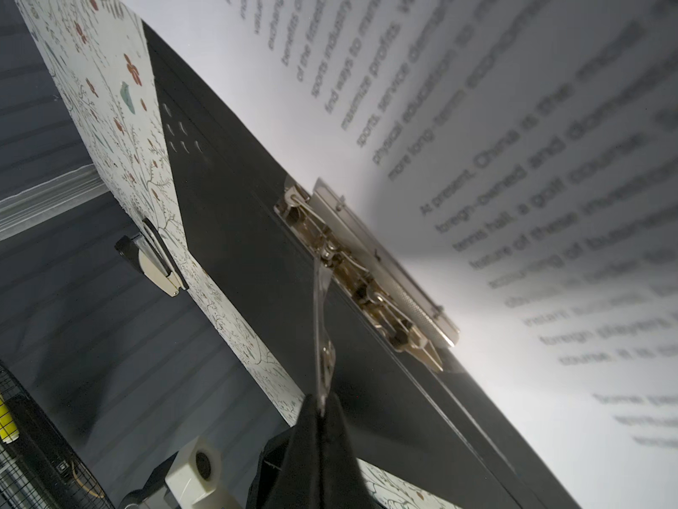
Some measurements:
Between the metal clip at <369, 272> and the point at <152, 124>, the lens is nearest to the metal clip at <369, 272>.
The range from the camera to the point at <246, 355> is 51cm.
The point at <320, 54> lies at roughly 8cm from the camera.
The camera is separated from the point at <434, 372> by 13cm.
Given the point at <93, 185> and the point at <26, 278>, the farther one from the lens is the point at <93, 185>.
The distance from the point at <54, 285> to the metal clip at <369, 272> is 73cm.
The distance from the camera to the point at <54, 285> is 54cm.
